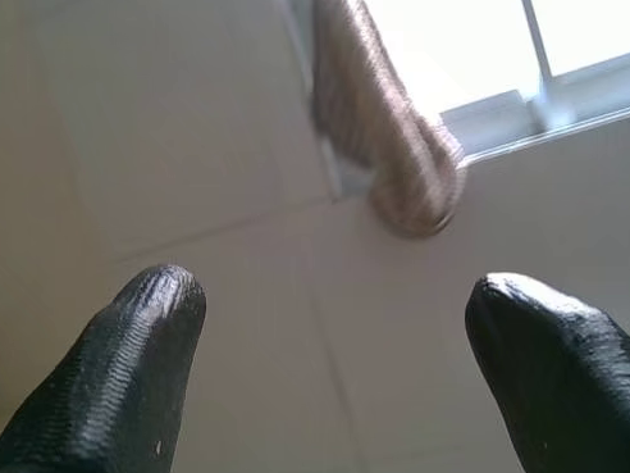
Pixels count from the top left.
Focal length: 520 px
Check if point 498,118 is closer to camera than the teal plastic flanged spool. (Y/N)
I can't see the teal plastic flanged spool here.
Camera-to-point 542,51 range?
It's roughly 508 mm from the lens.
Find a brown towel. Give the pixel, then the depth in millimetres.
386,141, 426 mm
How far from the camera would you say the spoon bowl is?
I don't see the spoon bowl anywhere in the frame.
